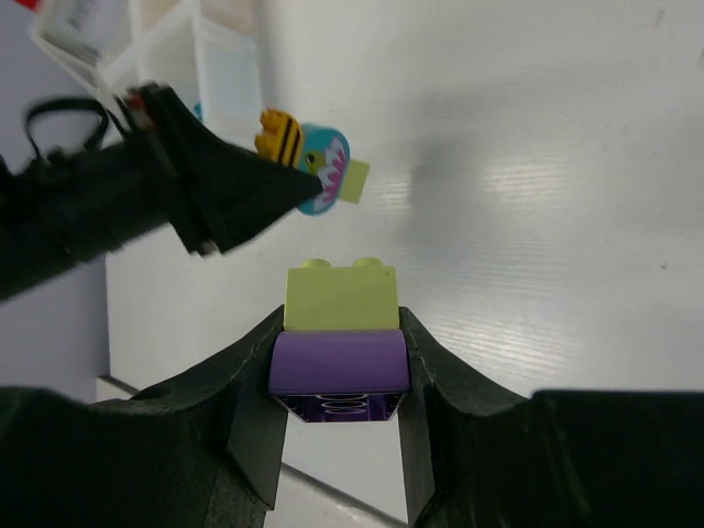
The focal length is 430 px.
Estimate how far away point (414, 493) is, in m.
0.088
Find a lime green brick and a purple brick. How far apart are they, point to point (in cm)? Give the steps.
Lime green brick: at (342, 298), depth ≈ 12.9 cm
Purple brick: at (339, 364), depth ≈ 11.0 cm
Gap in the image plane ≈ 1.5 cm
Depth gap = 12.9 − 11.0 = 1.9 cm
Total distance = √(gap in the image plane² + depth gap²) = √(1.5² + 1.9²) = 2.4 cm
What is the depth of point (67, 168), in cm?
22.4
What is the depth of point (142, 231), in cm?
24.6
